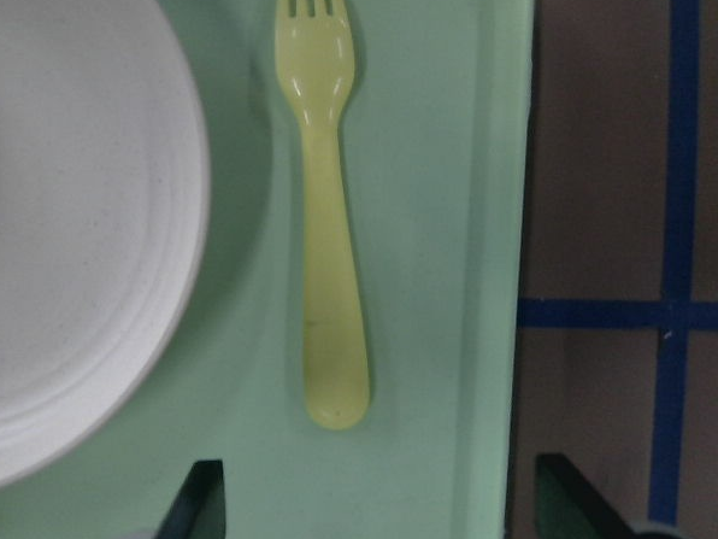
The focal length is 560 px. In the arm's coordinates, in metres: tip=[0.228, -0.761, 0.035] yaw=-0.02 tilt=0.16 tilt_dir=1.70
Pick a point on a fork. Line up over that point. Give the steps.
Fork: pixel (329, 223)
Going straight down, the gripper lands at: (373, 445)
Offset right in the image ≈ -0.013 m
Offset up in the image ≈ 0.076 m
Image right, in the arm's axes = (cos(yaw), sin(yaw)) = (cos(-0.02), sin(-0.02)) = (1.000, -0.020)
Image up, in the arm's axes = (-sin(yaw), cos(yaw)) = (0.020, 1.000)
Move = offset right · image right + offset up · image up = -0.013 · (1.000, -0.020) + 0.076 · (0.020, 1.000) = (-0.011, 0.076) m
Goal = tip + move = (0.228, -0.761) + (-0.011, 0.076) = (0.217, -0.685) m
Distance to move = √((-0.011)² + 0.076²) = 0.077 m
Lined up before moving (within 0.02 m)? 0.077 ≥ 0.02, so no
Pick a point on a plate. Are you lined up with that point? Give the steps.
Plate: pixel (54, 223)
Going straight down, the gripper lands at: (373, 445)
Offset right in the image ≈ -0.109 m
Offset up in the image ≈ 0.079 m
Image right, in the arm's axes = (cos(yaw), sin(yaw)) = (cos(-0.02), sin(-0.02)) = (1.000, -0.020)
Image up, in the arm's axes = (-sin(yaw), cos(yaw)) = (0.020, 1.000)
Move = offset right · image right + offset up · image up = -0.109 · (1.000, -0.020) + 0.079 · (0.020, 1.000) = (-0.107, 0.081) m
Goal = tip + move = (0.228, -0.761) + (-0.107, 0.081) = (0.121, -0.680) m
Distance to move = √((-0.107)² + 0.081²) = 0.134 m
Lined up (within 0.02 m)? 0.134 ≥ 0.02, so no
